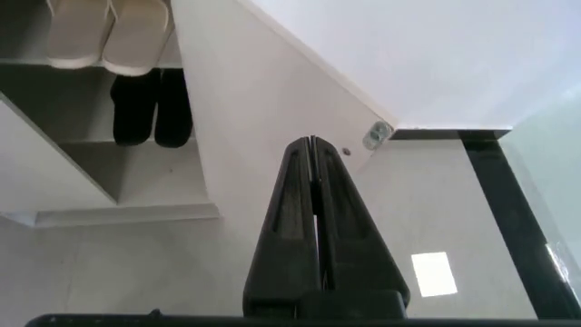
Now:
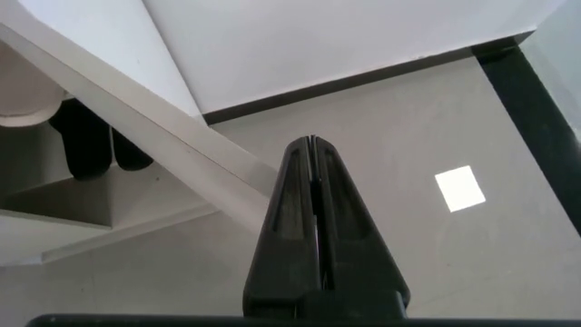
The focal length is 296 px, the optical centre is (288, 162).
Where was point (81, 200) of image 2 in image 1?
[97, 171]
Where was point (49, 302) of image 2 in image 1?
[26, 264]
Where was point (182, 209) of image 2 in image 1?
[185, 202]
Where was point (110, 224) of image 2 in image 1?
[117, 199]
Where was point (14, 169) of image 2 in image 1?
[67, 121]
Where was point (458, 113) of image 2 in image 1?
[442, 185]
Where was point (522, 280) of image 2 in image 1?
out of view
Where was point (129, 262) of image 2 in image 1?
[116, 244]
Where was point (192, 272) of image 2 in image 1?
[172, 269]
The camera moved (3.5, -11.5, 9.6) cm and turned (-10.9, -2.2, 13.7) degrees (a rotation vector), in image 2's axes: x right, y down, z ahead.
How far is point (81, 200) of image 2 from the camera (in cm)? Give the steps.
Match in image 1: (97, 171)
Lens distortion: small
With the camera's turn undone = (97, 171) rotated by (10.9, 2.2, -13.7) degrees = (114, 158)
Disparity in y = 158 - 200 = -42 px
Pixels from centre = 158 - 162 = -4 px
Depth = (focal length * move down - pixels from centre * move ahead) / disparity = (296 * (-11.5) - (-4) * 9.6) / (-42) = (-3404 - (-38.4)) / (-42) = -3365.6 / (-42) = 80.1 cm
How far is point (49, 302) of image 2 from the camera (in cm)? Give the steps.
Match in image 1: (26, 264)
Lens distortion: small
With the camera's turn undone = (26, 264) rotated by (10.9, 2.2, -13.7) degrees = (83, 254)
Disparity in y = 254 - 302 = -48 px
Pixels from centre = 254 - 162 = 92 px
Depth = (focal length * move down - pixels from centre * move ahead) / disparity = (296 * (-11.5) - 92 * 9.6) / (-48) = (-3404 - 883.2) / (-48) = -4287.2 / (-48) = 89.3 cm
